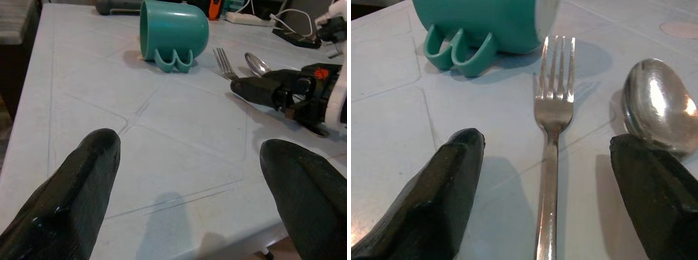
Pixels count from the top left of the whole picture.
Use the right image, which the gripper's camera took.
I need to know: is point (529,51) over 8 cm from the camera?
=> yes
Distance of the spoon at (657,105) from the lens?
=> approx. 11.5 cm
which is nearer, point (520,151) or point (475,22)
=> point (520,151)
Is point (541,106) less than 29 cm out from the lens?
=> yes
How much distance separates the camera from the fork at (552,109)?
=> approx. 12.8 cm
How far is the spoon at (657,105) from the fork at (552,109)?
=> approx. 5.5 cm
